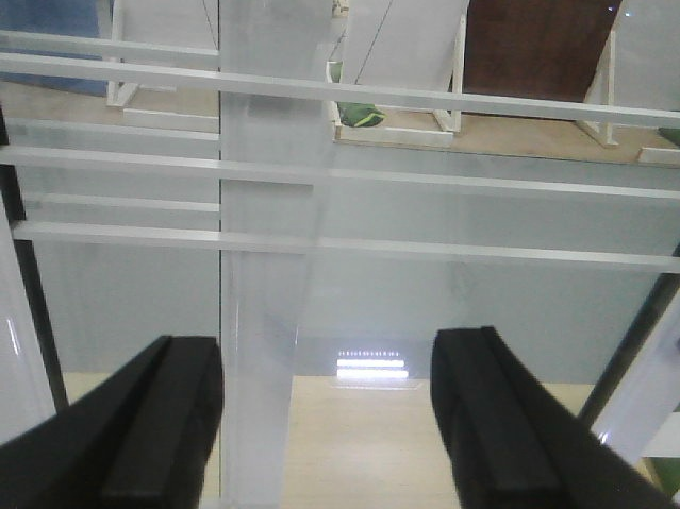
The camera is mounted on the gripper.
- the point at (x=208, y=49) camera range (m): 0.344
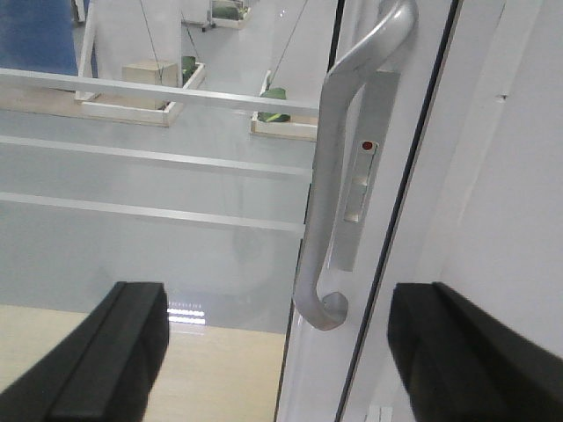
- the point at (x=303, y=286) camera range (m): 0.405
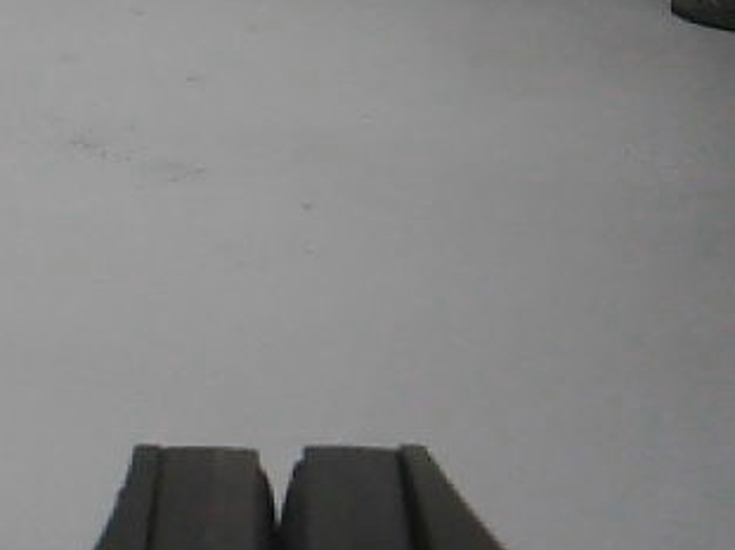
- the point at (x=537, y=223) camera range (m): 2.316
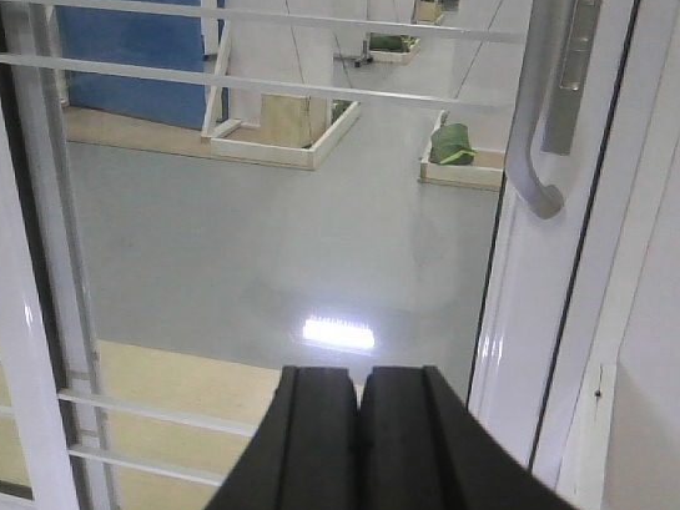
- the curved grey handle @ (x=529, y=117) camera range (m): 0.523
